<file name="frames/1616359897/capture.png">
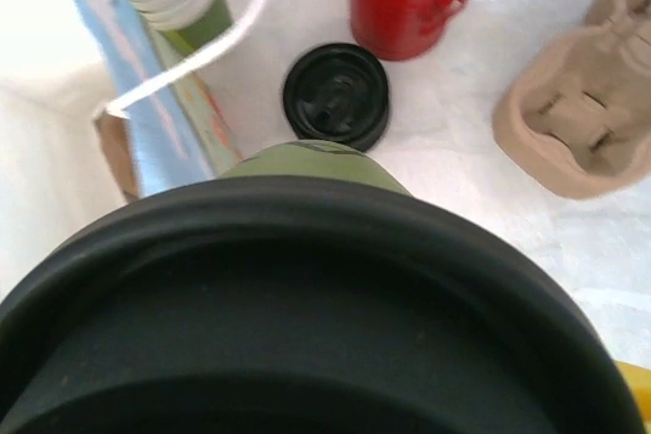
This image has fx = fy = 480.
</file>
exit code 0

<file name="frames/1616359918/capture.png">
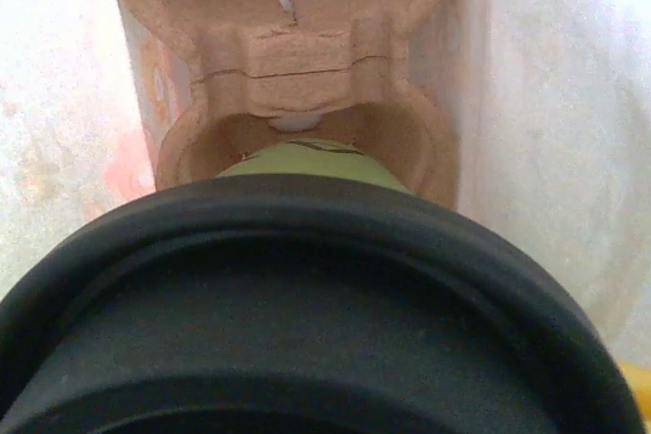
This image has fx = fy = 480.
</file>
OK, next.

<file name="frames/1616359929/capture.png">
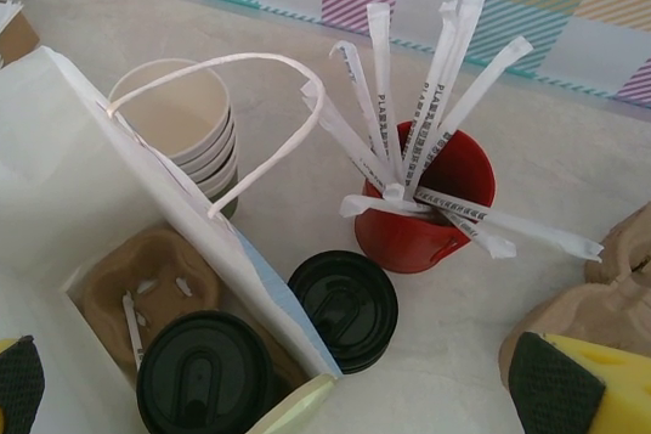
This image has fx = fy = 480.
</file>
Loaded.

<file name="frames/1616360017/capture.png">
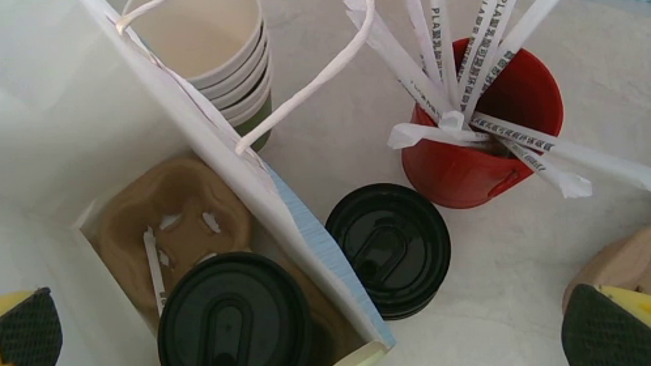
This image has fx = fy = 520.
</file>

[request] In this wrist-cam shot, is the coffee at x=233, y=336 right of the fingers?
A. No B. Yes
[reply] A
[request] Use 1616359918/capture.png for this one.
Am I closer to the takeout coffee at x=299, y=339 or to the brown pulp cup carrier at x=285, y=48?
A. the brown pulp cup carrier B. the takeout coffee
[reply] B
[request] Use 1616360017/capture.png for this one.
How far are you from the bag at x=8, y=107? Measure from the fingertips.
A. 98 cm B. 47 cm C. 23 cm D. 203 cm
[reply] C
